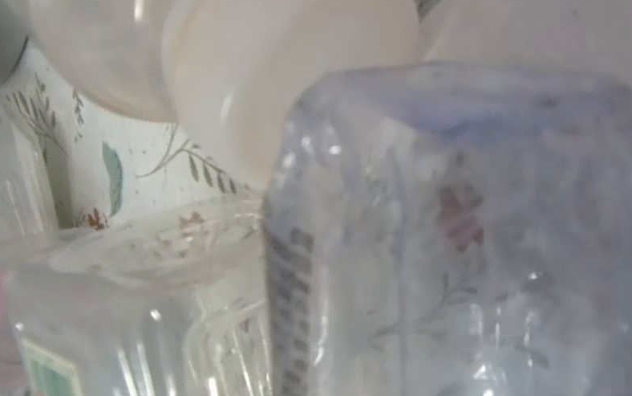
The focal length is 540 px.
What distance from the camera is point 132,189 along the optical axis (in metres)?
0.210

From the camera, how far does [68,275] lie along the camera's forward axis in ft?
0.392

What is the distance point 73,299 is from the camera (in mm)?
112

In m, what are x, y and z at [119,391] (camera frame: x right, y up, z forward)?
(-0.030, -0.030, 0.100)

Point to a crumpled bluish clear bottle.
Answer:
(463,302)

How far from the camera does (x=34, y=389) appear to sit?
0.402 feet

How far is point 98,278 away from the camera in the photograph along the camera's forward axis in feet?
0.381

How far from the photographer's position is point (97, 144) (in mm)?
222

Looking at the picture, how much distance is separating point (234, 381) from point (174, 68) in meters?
0.055

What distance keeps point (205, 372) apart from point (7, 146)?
15.4 centimetres

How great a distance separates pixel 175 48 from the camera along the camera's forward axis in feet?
0.264

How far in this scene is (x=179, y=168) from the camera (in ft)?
0.607

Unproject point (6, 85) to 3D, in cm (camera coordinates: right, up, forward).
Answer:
(-12.4, 4.5, 26.7)
